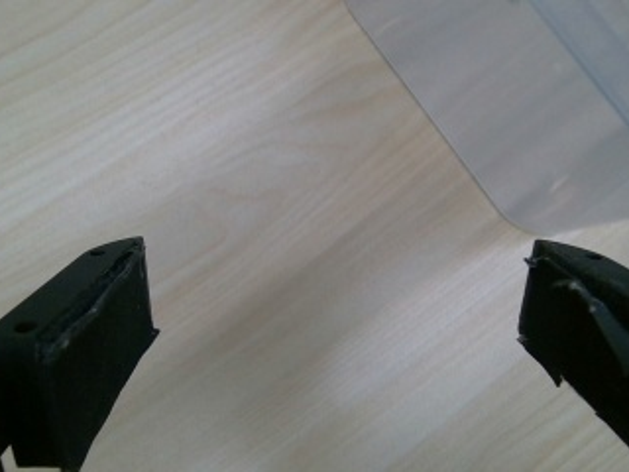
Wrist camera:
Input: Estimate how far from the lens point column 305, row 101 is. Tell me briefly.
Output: Maybe 20.9 cm.
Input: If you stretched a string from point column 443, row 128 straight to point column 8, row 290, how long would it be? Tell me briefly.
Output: They're about 21.6 cm apart.
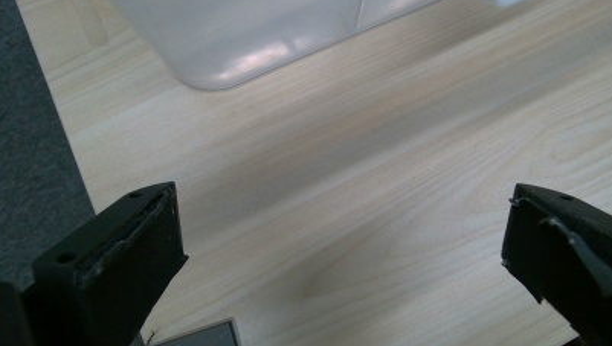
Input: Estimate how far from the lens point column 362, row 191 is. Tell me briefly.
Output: Maybe 15.7 cm.
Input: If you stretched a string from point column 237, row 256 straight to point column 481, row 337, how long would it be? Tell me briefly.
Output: They're about 11.5 cm apart.
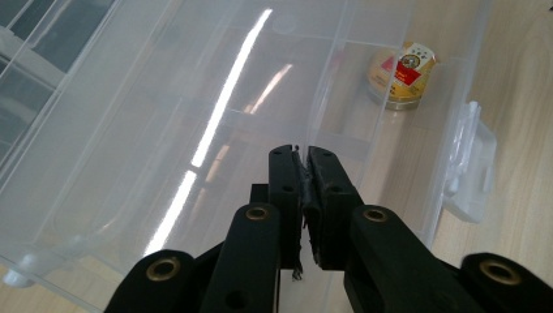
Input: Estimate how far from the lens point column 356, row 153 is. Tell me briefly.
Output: Maybe 28.2 cm.
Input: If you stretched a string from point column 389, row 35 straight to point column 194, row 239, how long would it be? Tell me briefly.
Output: They're about 30.3 cm apart.
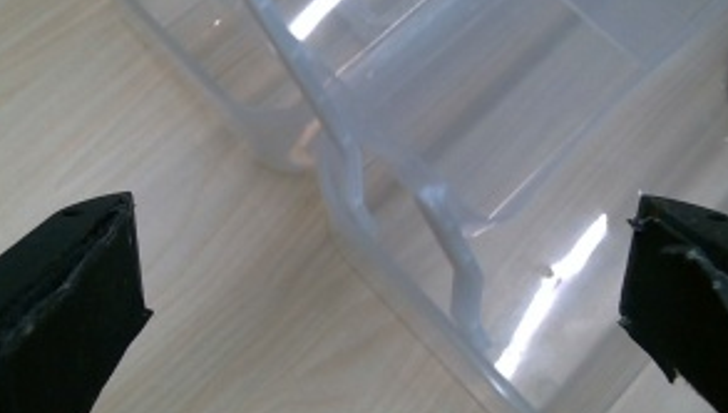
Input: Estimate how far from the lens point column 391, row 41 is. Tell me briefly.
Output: Maybe 31.8 cm.
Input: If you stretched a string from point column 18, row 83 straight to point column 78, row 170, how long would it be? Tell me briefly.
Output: They're about 6.5 cm apart.
